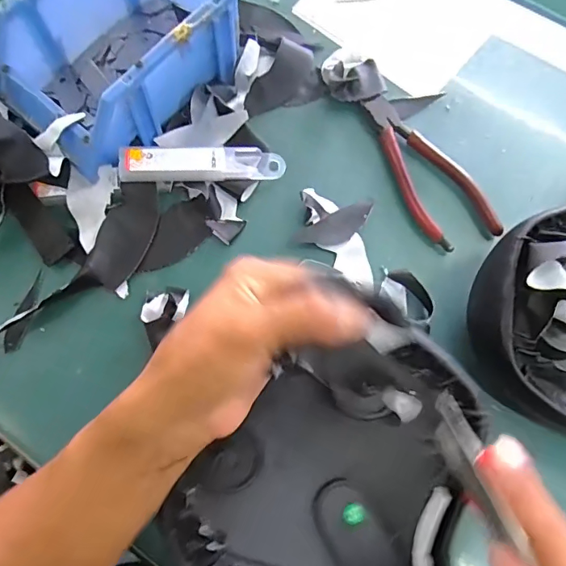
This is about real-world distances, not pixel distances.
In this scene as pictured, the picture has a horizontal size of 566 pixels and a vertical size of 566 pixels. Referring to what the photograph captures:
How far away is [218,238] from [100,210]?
92 millimetres

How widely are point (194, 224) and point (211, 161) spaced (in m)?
0.049

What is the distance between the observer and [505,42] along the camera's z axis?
0.430m

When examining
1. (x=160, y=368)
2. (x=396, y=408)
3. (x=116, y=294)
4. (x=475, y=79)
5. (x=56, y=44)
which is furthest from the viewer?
(x=475, y=79)

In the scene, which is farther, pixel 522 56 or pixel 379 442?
pixel 522 56

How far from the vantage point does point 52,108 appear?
34.0 cm

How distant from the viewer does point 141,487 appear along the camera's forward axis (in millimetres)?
222

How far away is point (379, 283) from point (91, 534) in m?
0.244

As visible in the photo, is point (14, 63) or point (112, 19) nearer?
point (14, 63)

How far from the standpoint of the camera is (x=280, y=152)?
1.243 ft

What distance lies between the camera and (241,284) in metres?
0.217

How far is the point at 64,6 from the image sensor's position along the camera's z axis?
36.1 cm

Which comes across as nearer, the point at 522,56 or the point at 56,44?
the point at 56,44

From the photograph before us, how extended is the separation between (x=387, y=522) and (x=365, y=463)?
3.3 centimetres

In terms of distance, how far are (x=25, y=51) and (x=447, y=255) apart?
35.8cm

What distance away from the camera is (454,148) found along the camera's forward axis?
0.394m

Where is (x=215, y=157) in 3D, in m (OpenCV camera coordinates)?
(-0.052, -0.096, 0.357)

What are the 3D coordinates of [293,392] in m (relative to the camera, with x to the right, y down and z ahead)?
(0.005, 0.064, 0.271)

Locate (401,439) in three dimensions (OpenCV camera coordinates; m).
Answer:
(0.066, 0.089, 0.265)

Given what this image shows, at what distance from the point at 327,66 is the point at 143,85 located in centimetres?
15.9

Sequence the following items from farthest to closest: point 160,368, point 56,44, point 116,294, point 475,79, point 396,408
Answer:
1. point 475,79
2. point 56,44
3. point 116,294
4. point 396,408
5. point 160,368

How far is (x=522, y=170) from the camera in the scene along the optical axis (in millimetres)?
388

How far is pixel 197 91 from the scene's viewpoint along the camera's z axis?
386 millimetres
